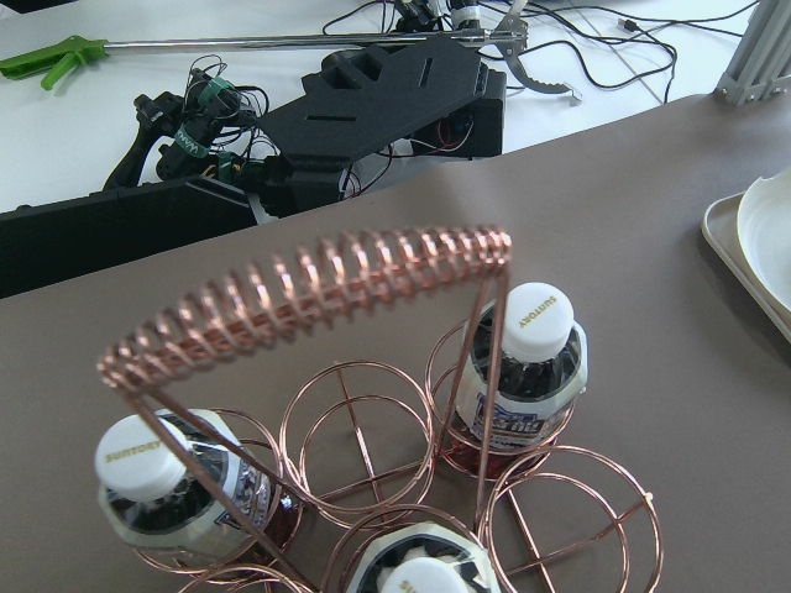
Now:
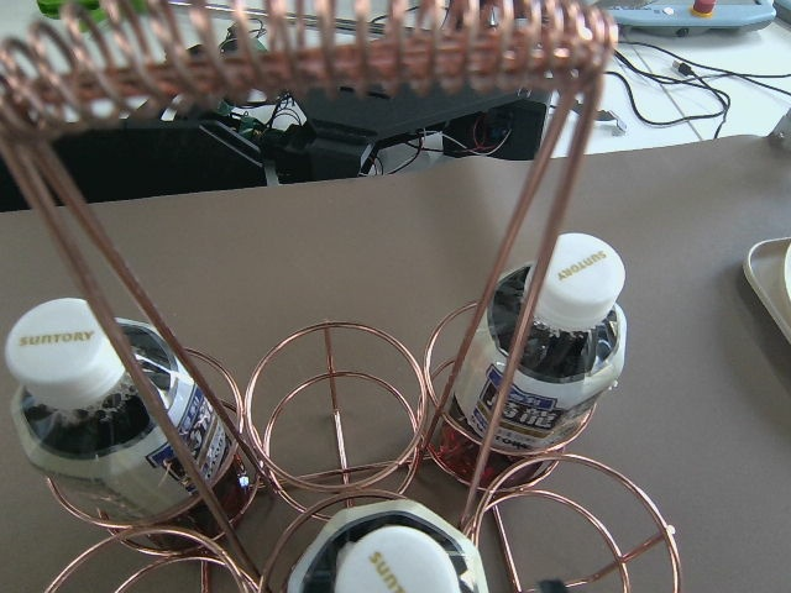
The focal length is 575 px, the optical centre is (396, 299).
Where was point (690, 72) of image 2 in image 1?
[635, 27]
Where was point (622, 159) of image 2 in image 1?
[579, 141]
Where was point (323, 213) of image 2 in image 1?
[312, 242]
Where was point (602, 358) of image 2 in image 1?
[568, 375]
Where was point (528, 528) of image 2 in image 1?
[539, 501]
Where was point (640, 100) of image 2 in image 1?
[592, 64]
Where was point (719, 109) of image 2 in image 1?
[668, 61]
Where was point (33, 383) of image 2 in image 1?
[124, 490]
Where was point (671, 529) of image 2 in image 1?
[649, 496]
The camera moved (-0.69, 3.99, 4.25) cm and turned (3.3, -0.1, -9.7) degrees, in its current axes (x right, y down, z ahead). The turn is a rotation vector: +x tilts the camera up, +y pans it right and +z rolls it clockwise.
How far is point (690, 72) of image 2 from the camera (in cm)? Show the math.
Match in image 1: (635, 27)
Lens distortion: small
Without the rotation = (635, 27) rotated by (-3.3, 0.1, 9.7) degrees = (669, 109)
Disparity in y = 109 - 72 = 37 px
Pixels from centre = 109 - 299 = -190 px
Depth = (focal length × move down - pixels from centre × move ahead) / disparity = (575 × 3.99 - (-190) × 4.25) / 37 = (2294.25 - (-807.5)) / 37 = 3101.75 / 37 = 83.8 cm
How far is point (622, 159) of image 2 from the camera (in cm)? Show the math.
Match in image 1: (579, 141)
Lens distortion: small
Without the rotation = (579, 141) rotated by (-3.3, 0.1, 9.7) degrees = (599, 208)
Disparity in y = 208 - 159 = 49 px
Pixels from centre = 208 - 299 = -91 px
Depth = (focal length × move down - pixels from centre × move ahead) / disparity = (575 × 3.99 - (-91) × 4.25) / 49 = (2294.25 - (-386.75)) / 49 = 2681 / 49 = 54.7 cm
